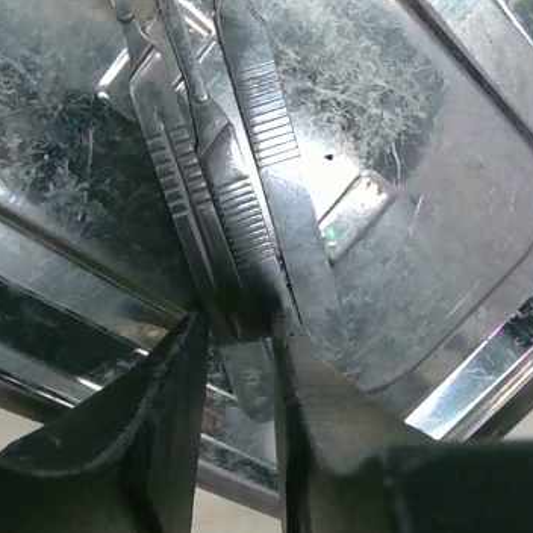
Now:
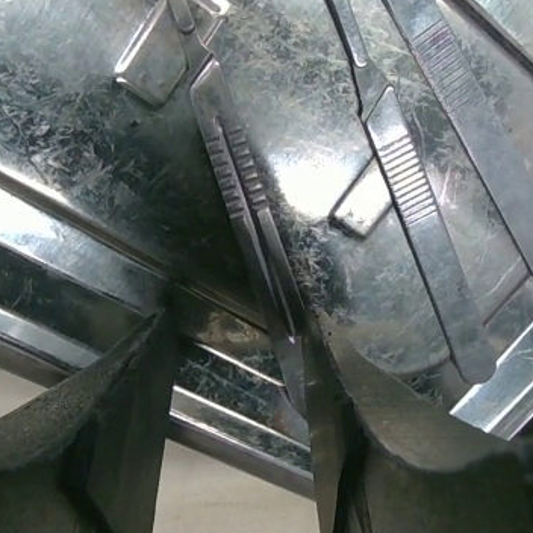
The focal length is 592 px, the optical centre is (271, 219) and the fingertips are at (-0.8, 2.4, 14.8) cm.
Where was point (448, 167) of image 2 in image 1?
[420, 198]
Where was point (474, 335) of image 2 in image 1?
[428, 355]
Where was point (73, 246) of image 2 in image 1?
[38, 261]
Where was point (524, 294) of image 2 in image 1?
[477, 318]
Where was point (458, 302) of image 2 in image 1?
[415, 325]
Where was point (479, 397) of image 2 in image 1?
[427, 412]
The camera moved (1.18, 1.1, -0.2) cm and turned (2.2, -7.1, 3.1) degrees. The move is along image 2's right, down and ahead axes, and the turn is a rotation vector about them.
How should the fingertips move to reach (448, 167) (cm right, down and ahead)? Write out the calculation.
Match in image 1: (420, 198)
Lens distortion: small
Without the rotation = (420, 198) rotated by (-2.2, 7.1, -3.1) degrees = (500, 210)
Parallax in x = 500 - 448 = 52 px
Pixels from centre = 500 - 271 = 229 px
Depth = (focal length * move right - pixels from centre * move ahead) / parallax = (592 * 1.18 - 229 * (-0.2)) / 52 = (698.56 - (-45.8)) / 52 = 744.36 / 52 = 14.3 cm
Right of the camera = (x - centre x) * depth / focal length = (448 - 271) * 14.3 / 592 = 4.3 cm
Down from the camera = (y - centre y) * depth / focal length = (167 - 219) * 14.3 / 592 = -1.3 cm
Offset = (right, down, depth) - fingertips = (4.3, -1.3, 14.3) - (-0.8, 2.4, 14.8) = (5.1, -3.7, -0.5) cm
Would the fingertips close on that exact spot? no
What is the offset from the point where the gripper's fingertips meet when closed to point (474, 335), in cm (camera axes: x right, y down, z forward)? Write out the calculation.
Match in image 1: (428, 355)
Lens distortion: small
Without the rotation = (428, 355) rotated by (-2.2, 7.1, -3.1) degrees = (520, 374)
Parallax in x = 520 - 474 = 46 px
Pixels from centre = 520 - 271 = 249 px
Depth = (focal length * move right - pixels from centre * move ahead) / parallax = (592 * 1.18 - 249 * (-0.2)) / 46 = (698.56 - (-49.8)) / 46 = 748.36 / 46 = 16.3 cm
Right of the camera = (x - centre x) * depth / focal length = (474 - 271) * 16.3 / 592 = 5.6 cm
Down from the camera = (y - centre y) * depth / focal length = (335 - 219) * 16.3 / 592 = 3.2 cm
Offset = (right, down, depth) - fingertips = (5.6, 3.2, 16.3) - (-0.8, 2.4, 14.8) = (6.4, 0.8, 1.5) cm
Would the fingertips close on that exact spot? no
